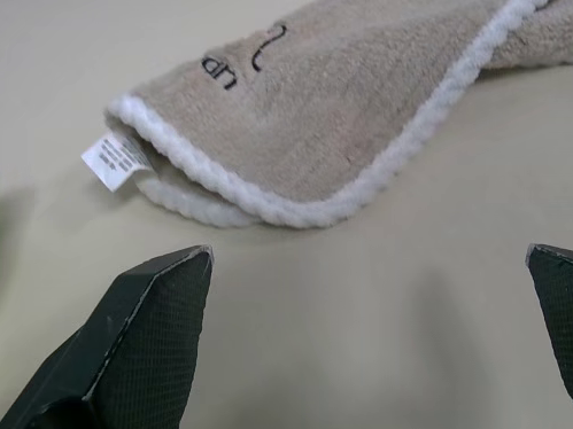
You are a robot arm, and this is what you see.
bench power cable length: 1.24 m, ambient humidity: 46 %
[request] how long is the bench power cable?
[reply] 1.24 m
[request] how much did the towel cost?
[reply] Can't tell from the photo.
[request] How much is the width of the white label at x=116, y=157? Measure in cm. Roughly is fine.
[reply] Best guess: 2 centimeters.
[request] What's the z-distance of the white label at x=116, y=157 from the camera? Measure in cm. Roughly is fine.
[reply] 19 centimeters, roughly.
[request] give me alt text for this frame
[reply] A beige cloth with white braided trim lies on a pale surface in front of dark gripper fingers.
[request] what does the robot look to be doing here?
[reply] It seems to be positioning its open gripper near a cloth, maybe to pick it up or fold it.
